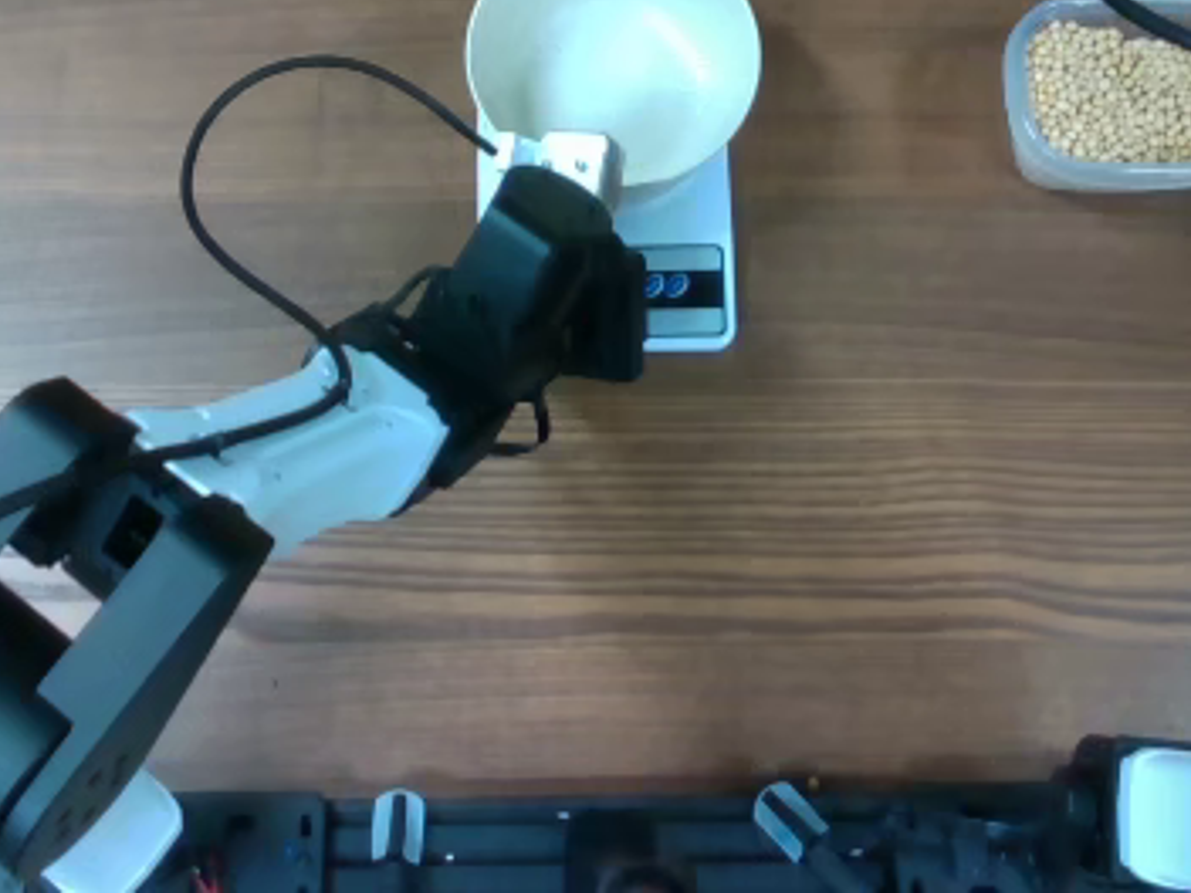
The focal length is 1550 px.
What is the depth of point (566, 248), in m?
0.696
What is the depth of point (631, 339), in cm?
80.6
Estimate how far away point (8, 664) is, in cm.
45.9
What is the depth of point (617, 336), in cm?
81.0
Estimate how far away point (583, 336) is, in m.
0.799
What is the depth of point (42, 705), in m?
0.454
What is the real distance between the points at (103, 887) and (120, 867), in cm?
1.0
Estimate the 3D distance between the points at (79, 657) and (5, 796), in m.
0.043
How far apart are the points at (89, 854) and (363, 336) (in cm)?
23.4
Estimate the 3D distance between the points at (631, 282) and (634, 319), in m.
0.020
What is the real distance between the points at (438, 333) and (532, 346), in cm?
6.0
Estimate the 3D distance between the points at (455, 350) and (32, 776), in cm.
30.7
